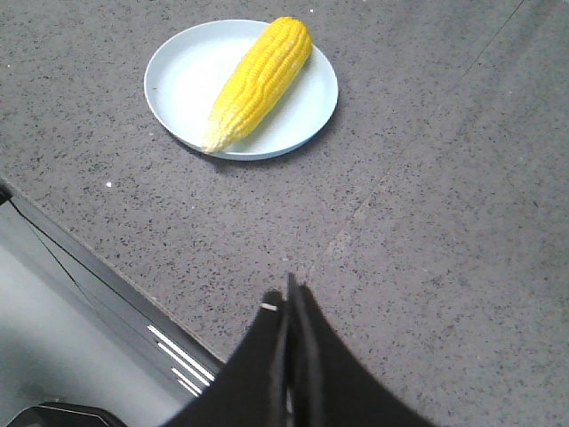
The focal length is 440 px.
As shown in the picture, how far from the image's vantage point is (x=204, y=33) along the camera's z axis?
474mm

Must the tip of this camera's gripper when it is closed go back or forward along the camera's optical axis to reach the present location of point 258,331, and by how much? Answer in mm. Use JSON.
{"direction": "back", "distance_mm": 26}

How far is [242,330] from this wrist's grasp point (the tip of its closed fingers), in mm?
207

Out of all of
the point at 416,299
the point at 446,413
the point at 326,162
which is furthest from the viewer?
the point at 326,162

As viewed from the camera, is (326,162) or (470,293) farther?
(326,162)

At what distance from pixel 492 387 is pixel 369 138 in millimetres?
232

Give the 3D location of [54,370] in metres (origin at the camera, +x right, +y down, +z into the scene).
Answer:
(-0.526, 0.388, 1.024)

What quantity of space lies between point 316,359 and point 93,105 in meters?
0.400

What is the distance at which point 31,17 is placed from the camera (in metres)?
0.474

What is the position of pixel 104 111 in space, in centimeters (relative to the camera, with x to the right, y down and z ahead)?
(-16.5, -8.5, 41.1)

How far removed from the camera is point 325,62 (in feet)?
1.474

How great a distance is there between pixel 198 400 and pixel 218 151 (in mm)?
307

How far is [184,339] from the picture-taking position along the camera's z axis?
338mm

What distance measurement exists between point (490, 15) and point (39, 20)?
0.531 meters

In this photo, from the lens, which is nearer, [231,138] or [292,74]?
[231,138]

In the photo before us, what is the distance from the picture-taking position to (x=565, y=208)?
1.308 ft

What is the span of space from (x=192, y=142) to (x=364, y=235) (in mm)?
166

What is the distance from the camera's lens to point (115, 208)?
0.356 metres

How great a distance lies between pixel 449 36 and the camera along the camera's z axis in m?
0.526

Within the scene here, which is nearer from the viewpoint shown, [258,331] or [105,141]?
[258,331]

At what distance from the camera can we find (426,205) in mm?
386

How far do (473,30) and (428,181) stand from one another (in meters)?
0.254

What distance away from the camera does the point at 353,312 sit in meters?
0.327

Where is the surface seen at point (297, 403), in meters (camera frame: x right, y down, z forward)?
(0.003, 0.041, 0.091)

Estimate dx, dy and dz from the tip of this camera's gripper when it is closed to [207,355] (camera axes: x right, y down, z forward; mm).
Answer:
(-57, 78, 202)

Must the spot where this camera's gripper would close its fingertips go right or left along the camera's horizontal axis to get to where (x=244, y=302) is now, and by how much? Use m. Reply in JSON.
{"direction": "left", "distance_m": 0.031}

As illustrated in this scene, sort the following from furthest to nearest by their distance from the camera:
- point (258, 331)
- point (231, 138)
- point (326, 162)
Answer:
1. point (326, 162)
2. point (231, 138)
3. point (258, 331)
